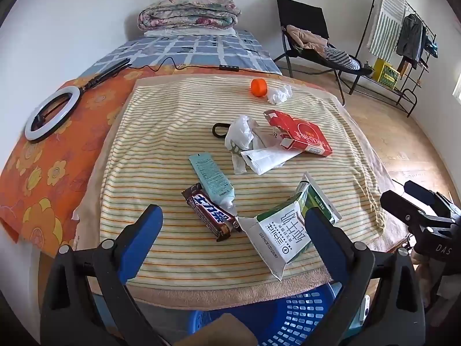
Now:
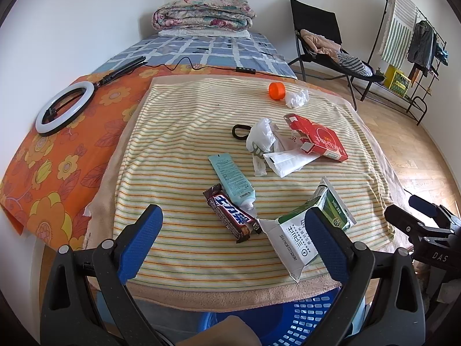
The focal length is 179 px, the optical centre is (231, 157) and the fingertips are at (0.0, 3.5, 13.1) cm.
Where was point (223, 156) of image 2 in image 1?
[203, 156]
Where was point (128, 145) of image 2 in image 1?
[112, 149]
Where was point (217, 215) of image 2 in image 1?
[197, 214]
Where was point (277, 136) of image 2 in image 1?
[257, 133]
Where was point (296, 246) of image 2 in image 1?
[277, 244]
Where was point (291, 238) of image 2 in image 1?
[271, 235]
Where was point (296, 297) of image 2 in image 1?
[281, 295]
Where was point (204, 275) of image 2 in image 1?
[187, 274]
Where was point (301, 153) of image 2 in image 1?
[281, 149]
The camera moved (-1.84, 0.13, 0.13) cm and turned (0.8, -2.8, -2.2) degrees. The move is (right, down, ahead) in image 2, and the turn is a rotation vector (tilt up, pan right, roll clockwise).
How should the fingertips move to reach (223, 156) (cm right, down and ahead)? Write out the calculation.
Same point in image 1: (203, 156)
Lens distortion: small
With the camera's turn undone = (203, 156) rotated by (-0.8, 2.8, 2.2) degrees = (212, 158)
Shift in x = 212 - 223 = -11 px
Pixels from centre = 212 - 231 = -19 px
Depth = (focal length × move right - pixels from centre × move ahead) / shift = (179 × (-1.84) - (-19) × 0.13) / (-11) = (-329.36 - (-2.47)) / (-11) = -326.89 / (-11) = 29.7 cm
Right of the camera = (x - centre x) × depth / focal length = (223 - 231) × 29.7 / 179 = -1.3 cm
Down from the camera = (y - centre y) × depth / focal length = (156 - 157) × 29.7 / 179 = -0.2 cm
Offset = (right, down, depth) - fingertips = (-1.3, -0.2, 29.7) - (0.0, 3.5, 13.1) = (-1.3, -3.7, 16.6) cm
Is that point where the fingertips would close? no
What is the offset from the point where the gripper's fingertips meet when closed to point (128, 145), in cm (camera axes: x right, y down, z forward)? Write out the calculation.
Same point in image 1: (112, 149)
Lens distortion: too large to triangulate
Depth by eye ≈ 28.1 cm
Right of the camera ≈ -18.4 cm
Down from the camera ≈ -2.0 cm
Offset = (right, down, depth) - fingertips = (-18.4, -2.0, 28.1) - (0.0, 3.5, 13.1) = (-18.4, -5.5, 15.0) cm
Is that point where the fingertips would close? no
